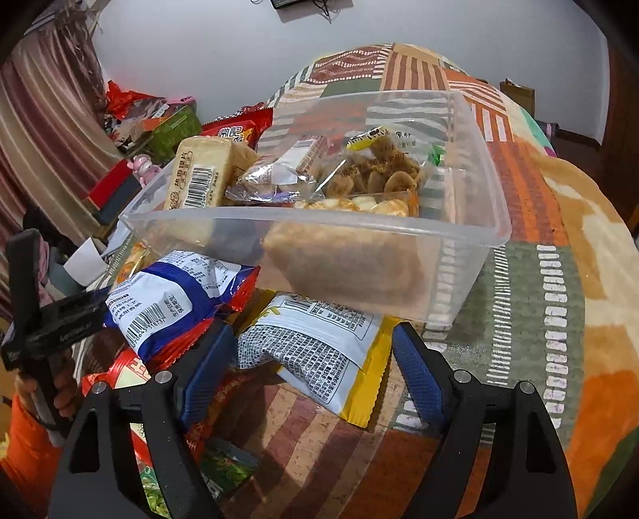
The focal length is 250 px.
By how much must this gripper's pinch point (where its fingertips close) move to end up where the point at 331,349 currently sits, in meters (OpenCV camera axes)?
(0.007, 0.000, -0.027)

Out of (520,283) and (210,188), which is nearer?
(520,283)

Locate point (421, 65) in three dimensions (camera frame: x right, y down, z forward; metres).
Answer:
(0.231, -0.421, 0.354)

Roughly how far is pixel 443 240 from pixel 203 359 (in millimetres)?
89

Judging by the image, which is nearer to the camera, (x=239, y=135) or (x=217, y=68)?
(x=239, y=135)

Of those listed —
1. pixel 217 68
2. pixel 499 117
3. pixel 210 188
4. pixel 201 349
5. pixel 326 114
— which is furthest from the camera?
pixel 217 68

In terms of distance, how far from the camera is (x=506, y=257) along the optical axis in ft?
0.380

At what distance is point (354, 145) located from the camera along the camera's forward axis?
0.471 ft

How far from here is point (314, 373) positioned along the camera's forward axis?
0.095 m

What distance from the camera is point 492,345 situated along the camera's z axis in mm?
91

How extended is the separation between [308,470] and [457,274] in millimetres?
100

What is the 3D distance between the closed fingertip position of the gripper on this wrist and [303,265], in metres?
0.039

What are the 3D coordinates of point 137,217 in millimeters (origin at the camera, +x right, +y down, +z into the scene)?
(-129, -35, 148)

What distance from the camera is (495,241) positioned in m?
0.056

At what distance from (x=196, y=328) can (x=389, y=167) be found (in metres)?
0.146

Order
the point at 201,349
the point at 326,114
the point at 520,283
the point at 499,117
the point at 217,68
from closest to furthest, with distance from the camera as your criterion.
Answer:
the point at 201,349 → the point at 520,283 → the point at 326,114 → the point at 499,117 → the point at 217,68

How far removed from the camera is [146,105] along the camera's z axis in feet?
4.261

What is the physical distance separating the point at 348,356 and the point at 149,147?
1.715 meters

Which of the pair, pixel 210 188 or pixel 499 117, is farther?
pixel 499 117

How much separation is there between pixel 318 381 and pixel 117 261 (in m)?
0.332

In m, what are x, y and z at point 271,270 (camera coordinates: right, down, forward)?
(-0.022, 0.003, 0.134)

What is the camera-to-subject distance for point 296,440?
0.089 metres

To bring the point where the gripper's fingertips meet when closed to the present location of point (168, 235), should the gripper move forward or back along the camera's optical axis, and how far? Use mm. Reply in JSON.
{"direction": "forward", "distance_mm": 26}

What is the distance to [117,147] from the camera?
1185mm

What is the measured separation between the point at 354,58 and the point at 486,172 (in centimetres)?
54.4

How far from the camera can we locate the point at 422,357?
7.8 centimetres

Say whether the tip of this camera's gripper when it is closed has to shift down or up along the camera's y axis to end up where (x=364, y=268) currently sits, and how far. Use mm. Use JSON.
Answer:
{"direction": "up", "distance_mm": 35}
